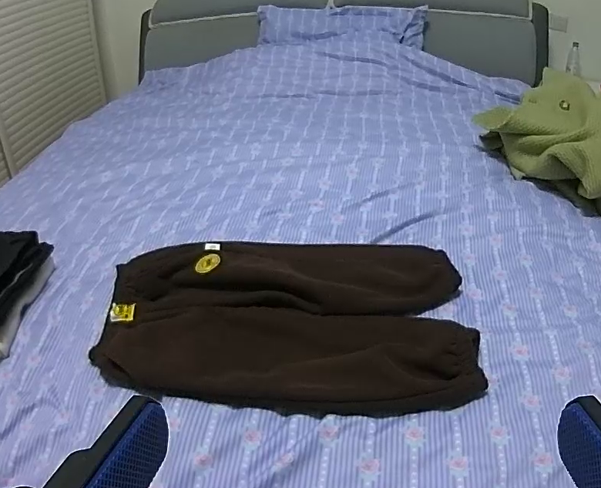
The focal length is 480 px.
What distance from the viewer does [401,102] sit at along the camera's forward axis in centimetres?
146.8

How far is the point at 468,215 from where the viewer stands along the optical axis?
2.878 feet

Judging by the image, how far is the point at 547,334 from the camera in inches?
24.09

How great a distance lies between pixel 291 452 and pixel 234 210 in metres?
0.542

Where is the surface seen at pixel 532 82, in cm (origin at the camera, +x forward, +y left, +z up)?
(176.9, -96.3, 70.1)

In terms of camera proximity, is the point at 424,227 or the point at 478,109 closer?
the point at 424,227

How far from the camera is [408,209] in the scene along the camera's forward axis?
2.982 ft

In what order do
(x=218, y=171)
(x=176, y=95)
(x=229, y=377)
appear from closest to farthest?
(x=229, y=377) < (x=218, y=171) < (x=176, y=95)

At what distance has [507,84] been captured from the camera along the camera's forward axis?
1581mm

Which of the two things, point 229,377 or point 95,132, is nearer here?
point 229,377

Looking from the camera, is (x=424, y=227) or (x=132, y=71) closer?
(x=424, y=227)

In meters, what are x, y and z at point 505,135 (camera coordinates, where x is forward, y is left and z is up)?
(1.039, -0.480, 0.263)

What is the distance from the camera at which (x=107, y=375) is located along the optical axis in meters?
0.632

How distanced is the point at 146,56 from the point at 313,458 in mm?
2101

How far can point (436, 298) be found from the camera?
2.253 feet

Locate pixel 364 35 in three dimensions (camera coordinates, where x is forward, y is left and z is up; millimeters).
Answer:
(1749, -233, 828)

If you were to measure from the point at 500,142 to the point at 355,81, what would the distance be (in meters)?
0.612

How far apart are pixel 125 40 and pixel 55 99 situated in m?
0.562

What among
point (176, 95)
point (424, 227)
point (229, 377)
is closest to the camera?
point (229, 377)

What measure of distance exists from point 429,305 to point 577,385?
9.82 inches

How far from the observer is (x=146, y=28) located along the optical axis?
2124 millimetres

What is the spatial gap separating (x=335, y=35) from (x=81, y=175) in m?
1.164

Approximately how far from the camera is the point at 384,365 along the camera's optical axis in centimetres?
56.8
